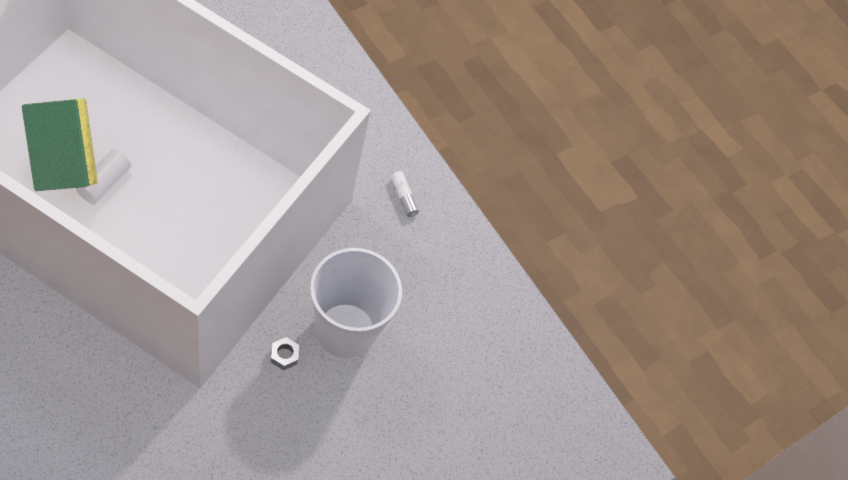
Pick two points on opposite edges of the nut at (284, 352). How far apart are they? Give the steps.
True size: about 3.2 cm
Edge pixels: (283, 369), (286, 337)
Size in pixels = sqrt((286 - 283)^2 + (369 - 337)^2) = 32 px
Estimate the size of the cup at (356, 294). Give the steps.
True size: about 10.9 cm
Edge pixels: (356, 248), (356, 356)
Size in pixels = 356 - 248 = 108 px
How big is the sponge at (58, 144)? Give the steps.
True size: about 8.5 cm
Edge pixels: (53, 101), (65, 188)
Size in pixels = sqrt((65 - 53)^2 + (188 - 101)^2) = 88 px
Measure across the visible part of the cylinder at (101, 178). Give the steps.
True size: about 5.9 cm
Edge pixels: (82, 197), (124, 156)
Size in pixels = sqrt((124 - 82)^2 + (197 - 156)^2) = 59 px
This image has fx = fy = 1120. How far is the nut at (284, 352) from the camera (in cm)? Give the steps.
Depth = focal length * true size / size in pixels = 1120 * 3.2 / 32 = 112.0 cm
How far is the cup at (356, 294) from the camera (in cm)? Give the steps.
Depth = focal length * true size / size in pixels = 1120 * 10.9 / 108 = 113.0 cm
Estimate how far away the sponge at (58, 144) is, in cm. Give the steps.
Depth = focal length * true size / size in pixels = 1120 * 8.5 / 88 = 108.2 cm
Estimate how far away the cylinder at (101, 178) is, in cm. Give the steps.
Depth = focal length * true size / size in pixels = 1120 * 5.9 / 59 = 112.0 cm
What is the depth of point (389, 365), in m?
1.113
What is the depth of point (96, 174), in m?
1.116
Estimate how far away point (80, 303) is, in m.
1.079
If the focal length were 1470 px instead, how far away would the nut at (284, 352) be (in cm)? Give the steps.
Depth = focal length * true size / size in pixels = 1470 * 3.2 / 32 = 147.0 cm
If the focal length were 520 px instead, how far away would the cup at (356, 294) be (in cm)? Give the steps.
Depth = focal length * true size / size in pixels = 520 * 10.9 / 108 = 52.5 cm
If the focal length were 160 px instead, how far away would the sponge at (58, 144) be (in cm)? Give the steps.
Depth = focal length * true size / size in pixels = 160 * 8.5 / 88 = 15.5 cm
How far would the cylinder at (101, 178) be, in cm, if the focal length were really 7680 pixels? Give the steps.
Depth = focal length * true size / size in pixels = 7680 * 5.9 / 59 = 768.0 cm
